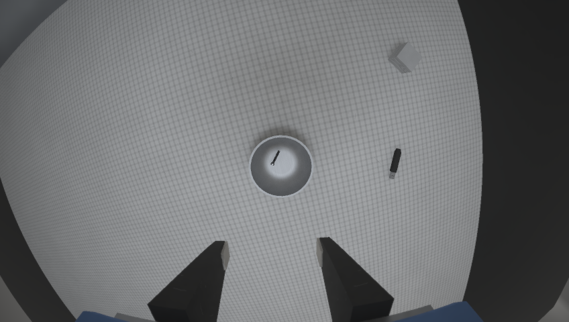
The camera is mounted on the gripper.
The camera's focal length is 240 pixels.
**Which of these is closer to the viewer: the block near (405, 58) or the plug near (394, 163)?**
The block

**Which is the closer of the two, the spot at (198, 46) or the spot at (128, 237)?**
The spot at (198, 46)

**How far away from the viewer does the bolt near (275, 158) sit?**
37.6 centimetres

**What is the depth value of the spot at (492, 58)?**
103.4 centimetres

